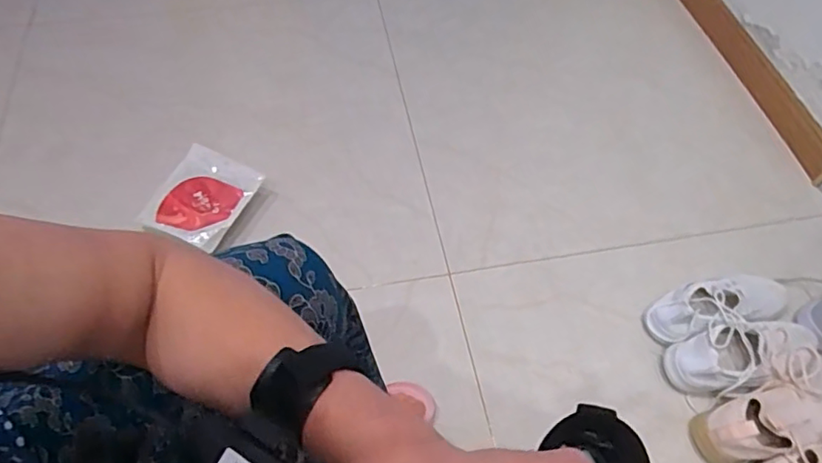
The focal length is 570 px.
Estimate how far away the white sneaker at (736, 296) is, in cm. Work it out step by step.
Edges: (643, 323), (785, 287)
Actual size parallel to the image plane ≈ 23.7 cm
Size in pixels = √((785 − 643)² + (323 − 287)²) = 146 px
Distance from the camera = focal length × actual size / size in pixels = 570 × 23.7 / 146 = 92.5 cm
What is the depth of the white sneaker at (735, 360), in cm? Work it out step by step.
Edges: (662, 367), (817, 347)
Actual size parallel to the image plane ≈ 23.8 cm
Size in pixels = √((817 − 662)² + (367 − 347)²) = 156 px
Distance from the camera = focal length × actual size / size in pixels = 570 × 23.8 / 156 = 87.0 cm
